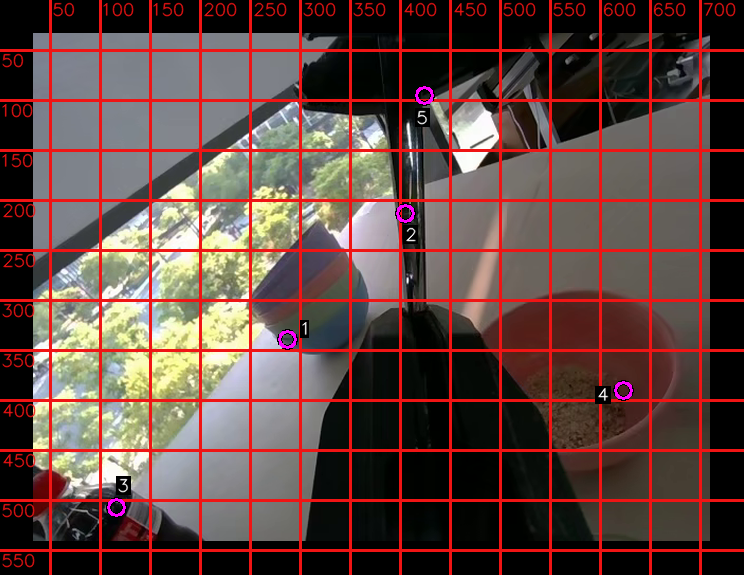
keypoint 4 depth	251 mm
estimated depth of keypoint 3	298 mm
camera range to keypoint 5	103 mm
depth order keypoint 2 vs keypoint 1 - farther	keypoint 1
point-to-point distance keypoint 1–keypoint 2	424 mm
